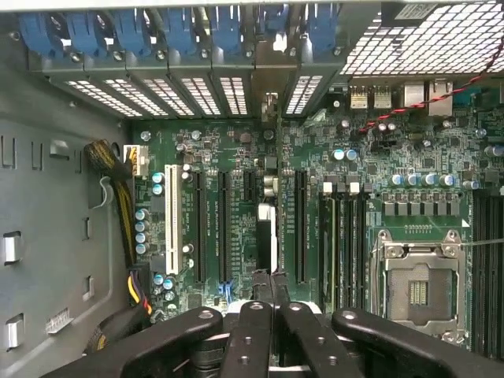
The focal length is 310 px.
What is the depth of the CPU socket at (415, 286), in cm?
25.3
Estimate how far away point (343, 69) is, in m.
0.20
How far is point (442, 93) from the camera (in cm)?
22.0
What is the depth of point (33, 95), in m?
0.15
